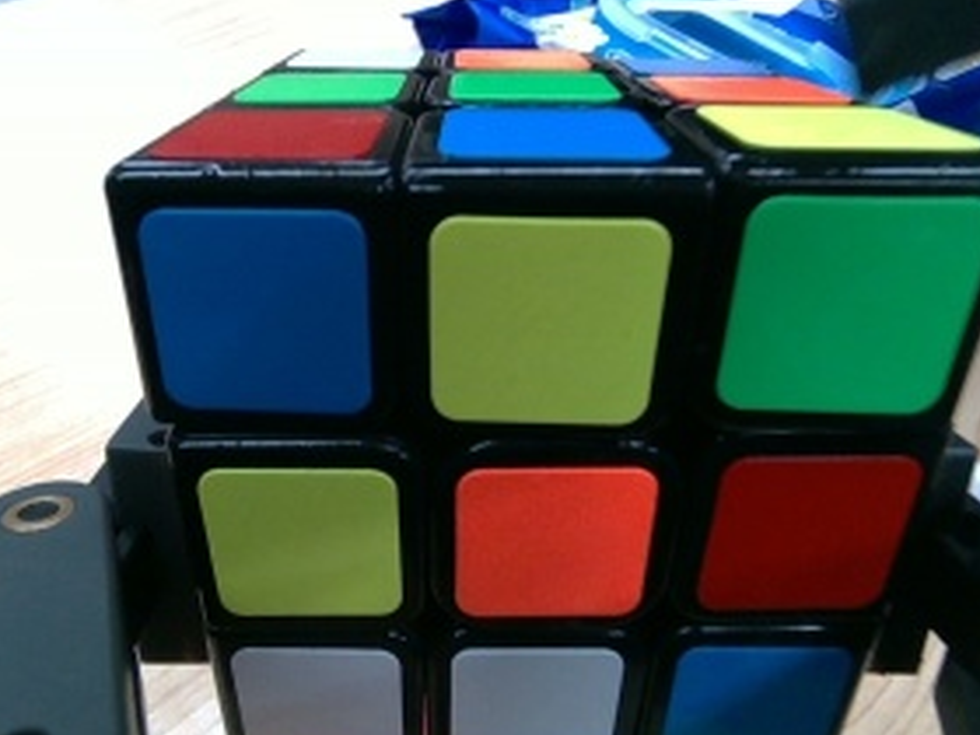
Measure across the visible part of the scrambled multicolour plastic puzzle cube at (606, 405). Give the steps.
Real size ~ 6.8 cm
Edge pixels: (148, 405), (953, 405)
Size in pixels = 953 - 148 = 805 px
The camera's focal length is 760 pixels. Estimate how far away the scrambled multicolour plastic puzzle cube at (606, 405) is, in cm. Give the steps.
Depth = focal length * real size / size in pixels = 760 * 6.8 / 805 = 6.4 cm
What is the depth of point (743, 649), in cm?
7.2
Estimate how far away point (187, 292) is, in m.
0.06
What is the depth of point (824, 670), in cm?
7.3
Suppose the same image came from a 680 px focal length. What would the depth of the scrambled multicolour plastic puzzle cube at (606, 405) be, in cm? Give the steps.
Depth = focal length * real size / size in pixels = 680 * 6.8 / 805 = 5.7 cm
